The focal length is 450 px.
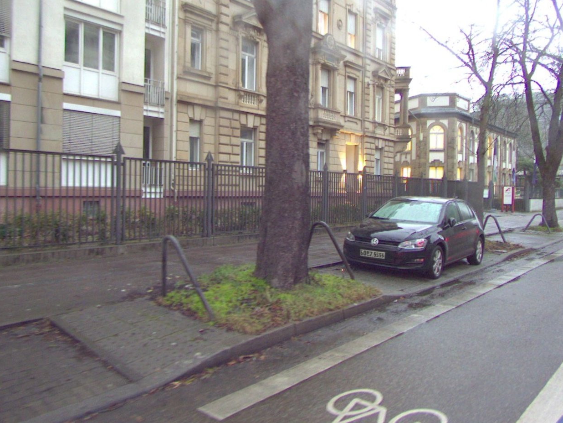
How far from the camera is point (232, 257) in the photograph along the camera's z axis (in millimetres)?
9080

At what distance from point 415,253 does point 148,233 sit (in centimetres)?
554

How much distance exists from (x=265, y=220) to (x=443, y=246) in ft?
13.4

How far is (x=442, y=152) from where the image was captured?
135 ft

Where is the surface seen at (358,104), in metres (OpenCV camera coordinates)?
(4.59, -6.25, 27.98)

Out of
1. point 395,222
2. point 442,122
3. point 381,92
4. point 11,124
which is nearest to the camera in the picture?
point 395,222

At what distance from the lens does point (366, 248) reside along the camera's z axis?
8753mm

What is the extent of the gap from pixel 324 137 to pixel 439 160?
19.3 meters

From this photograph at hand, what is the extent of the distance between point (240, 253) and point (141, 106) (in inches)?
343

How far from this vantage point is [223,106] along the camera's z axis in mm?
18921

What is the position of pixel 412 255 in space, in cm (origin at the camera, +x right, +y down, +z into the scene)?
(225, 73, 841)

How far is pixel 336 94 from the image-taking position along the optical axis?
84.1 feet

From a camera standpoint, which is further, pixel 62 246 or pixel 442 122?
pixel 442 122

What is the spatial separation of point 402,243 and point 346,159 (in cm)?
1893

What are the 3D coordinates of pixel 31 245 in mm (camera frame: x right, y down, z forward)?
(-5206, 700, 8854)

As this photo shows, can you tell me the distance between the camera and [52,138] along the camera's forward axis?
13312mm

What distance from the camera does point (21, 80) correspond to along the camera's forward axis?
40.9ft

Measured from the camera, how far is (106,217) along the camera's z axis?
906 cm

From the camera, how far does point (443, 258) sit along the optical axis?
8962mm

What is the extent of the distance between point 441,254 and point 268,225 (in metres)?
4.05

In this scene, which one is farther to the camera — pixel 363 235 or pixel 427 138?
pixel 427 138

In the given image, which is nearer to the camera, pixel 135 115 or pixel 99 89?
pixel 99 89

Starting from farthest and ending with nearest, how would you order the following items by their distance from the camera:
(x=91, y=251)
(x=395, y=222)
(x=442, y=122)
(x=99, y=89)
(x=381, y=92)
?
(x=442, y=122), (x=381, y=92), (x=99, y=89), (x=395, y=222), (x=91, y=251)
